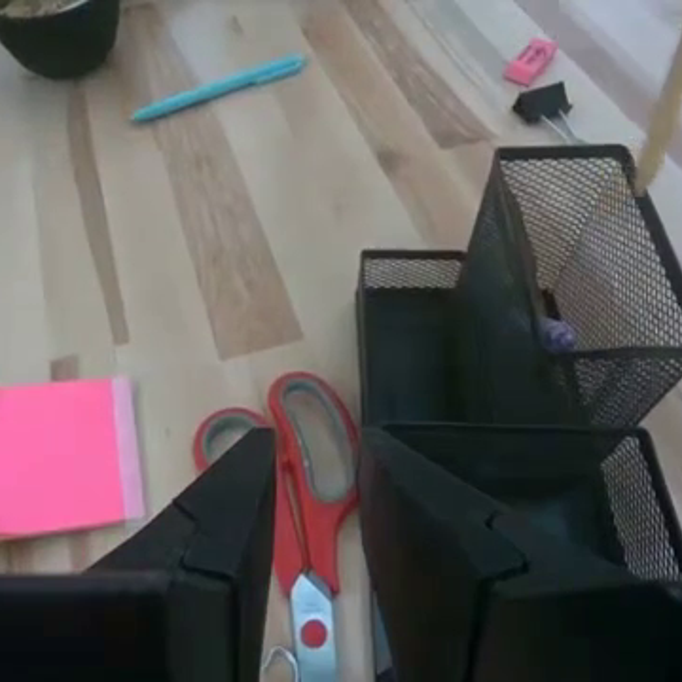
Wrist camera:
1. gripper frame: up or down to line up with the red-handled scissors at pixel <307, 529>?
down
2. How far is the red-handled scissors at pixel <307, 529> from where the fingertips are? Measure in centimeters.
17.2 centimeters
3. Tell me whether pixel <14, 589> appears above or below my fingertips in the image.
below
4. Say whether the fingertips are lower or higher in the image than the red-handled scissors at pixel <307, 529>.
higher
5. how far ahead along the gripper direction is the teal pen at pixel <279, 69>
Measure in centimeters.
40.2 centimeters
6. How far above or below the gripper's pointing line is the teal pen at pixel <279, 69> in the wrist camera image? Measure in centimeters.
8.7 centimeters up
